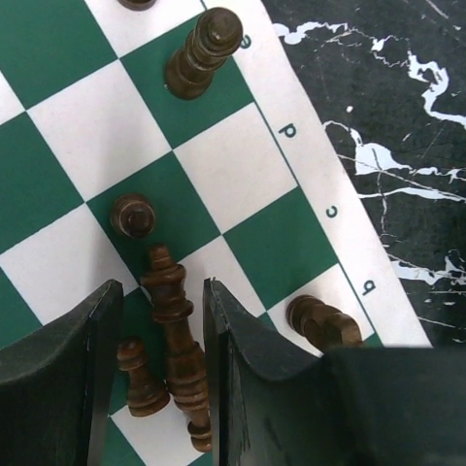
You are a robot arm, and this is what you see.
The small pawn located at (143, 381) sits 36 millimeters from the gripper's fingertips.
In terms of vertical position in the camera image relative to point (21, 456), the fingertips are further up.
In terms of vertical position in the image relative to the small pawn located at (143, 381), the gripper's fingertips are further up.
